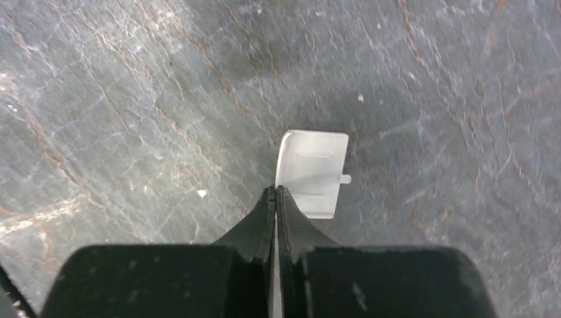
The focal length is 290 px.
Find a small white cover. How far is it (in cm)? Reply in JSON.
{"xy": [312, 152], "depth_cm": 14.9}
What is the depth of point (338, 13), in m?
0.132
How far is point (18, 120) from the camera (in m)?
0.139
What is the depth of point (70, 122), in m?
0.140
